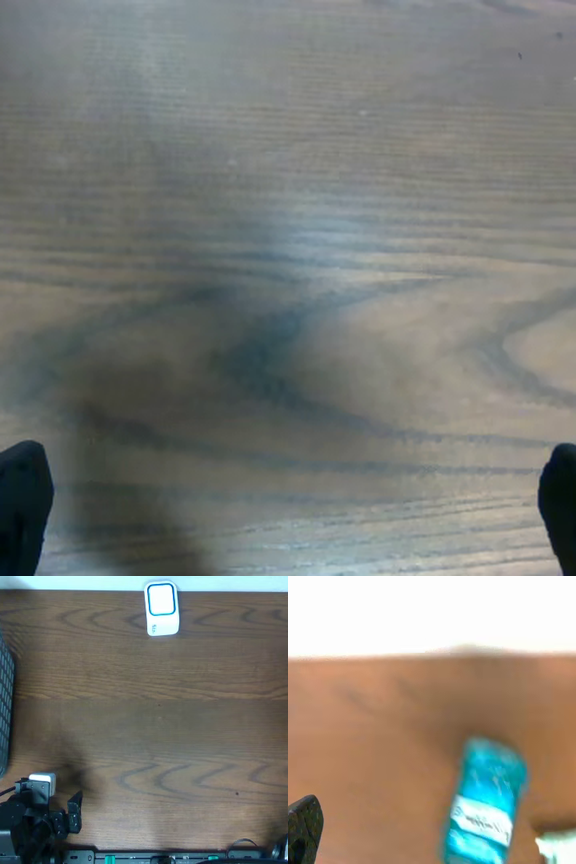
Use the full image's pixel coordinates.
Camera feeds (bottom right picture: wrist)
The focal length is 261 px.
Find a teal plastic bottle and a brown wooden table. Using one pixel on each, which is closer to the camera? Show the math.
Teal plastic bottle: at (486, 800), depth ≈ 28.8 cm
Brown wooden table: at (314, 720), depth ≈ 32.6 cm
Compare the depths: 28.8 < 32.6
Closer: teal plastic bottle
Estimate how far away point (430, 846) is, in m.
0.286
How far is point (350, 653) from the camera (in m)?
0.370
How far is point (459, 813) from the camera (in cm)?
27.8
